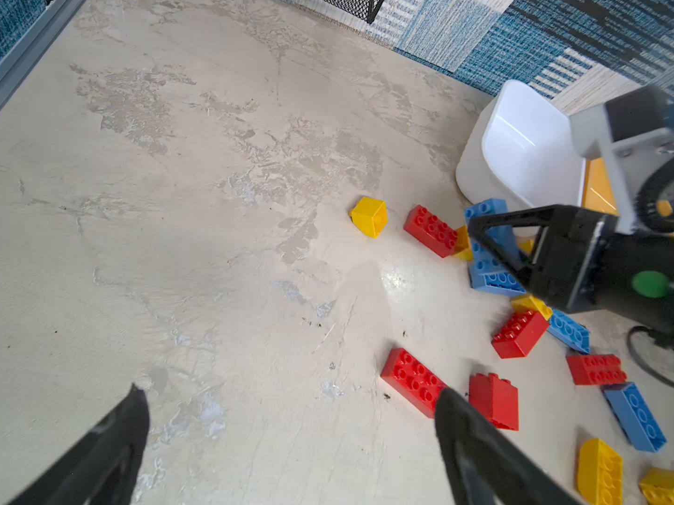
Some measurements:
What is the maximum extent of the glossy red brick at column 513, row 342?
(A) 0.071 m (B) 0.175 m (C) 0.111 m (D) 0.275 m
A
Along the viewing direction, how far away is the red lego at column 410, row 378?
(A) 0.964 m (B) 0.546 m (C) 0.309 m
C
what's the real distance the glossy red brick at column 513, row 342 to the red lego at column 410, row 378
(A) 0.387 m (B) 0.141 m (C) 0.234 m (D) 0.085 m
B
